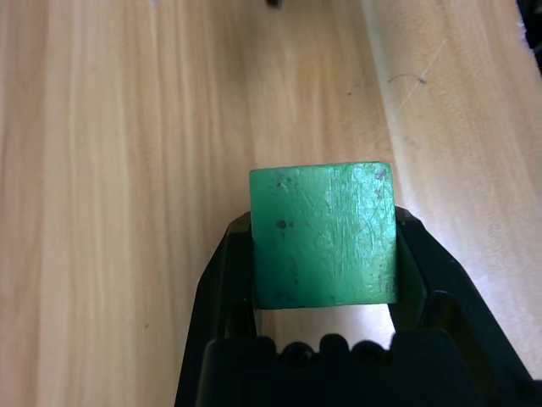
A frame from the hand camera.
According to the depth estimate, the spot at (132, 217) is 0.199 metres from the camera.
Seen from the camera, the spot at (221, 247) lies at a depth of 0.098 metres.
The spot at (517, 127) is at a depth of 0.188 metres.
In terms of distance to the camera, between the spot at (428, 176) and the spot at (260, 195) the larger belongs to the spot at (428, 176).
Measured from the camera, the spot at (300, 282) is 0.092 metres away.
